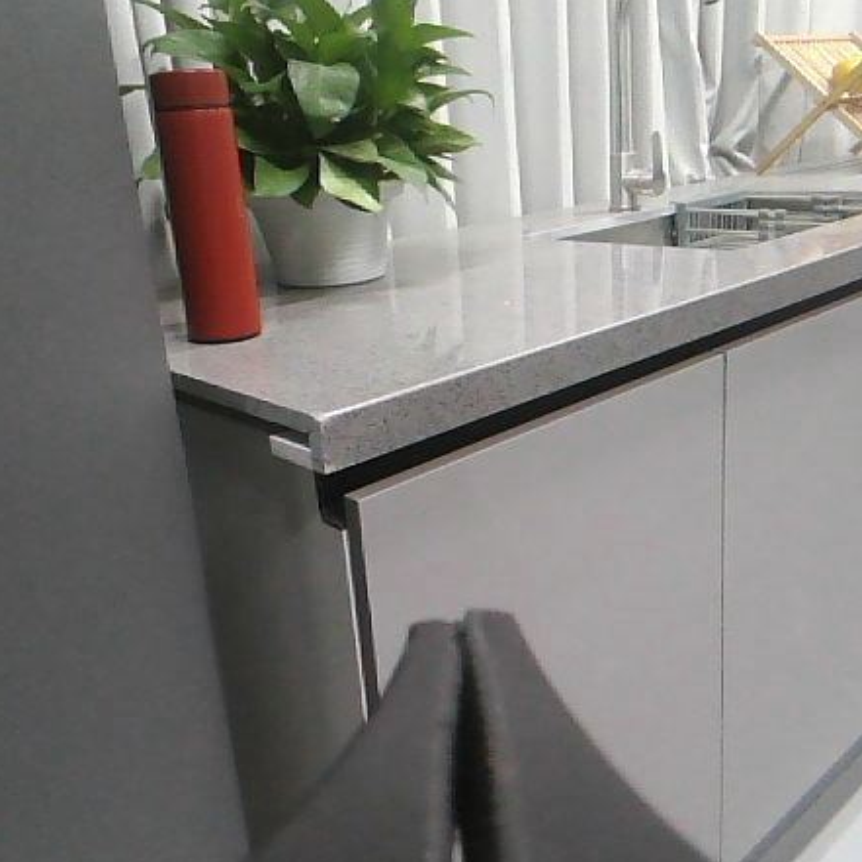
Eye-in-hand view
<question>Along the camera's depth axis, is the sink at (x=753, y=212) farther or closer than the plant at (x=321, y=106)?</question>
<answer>Farther.</answer>
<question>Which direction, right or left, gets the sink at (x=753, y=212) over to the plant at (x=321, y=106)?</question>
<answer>Left.</answer>
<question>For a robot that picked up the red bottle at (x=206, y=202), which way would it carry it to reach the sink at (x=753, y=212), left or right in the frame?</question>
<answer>Right.</answer>
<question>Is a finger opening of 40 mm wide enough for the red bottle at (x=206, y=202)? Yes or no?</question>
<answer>No.</answer>
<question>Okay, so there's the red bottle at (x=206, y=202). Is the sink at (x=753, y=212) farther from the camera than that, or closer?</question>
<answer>Farther.</answer>
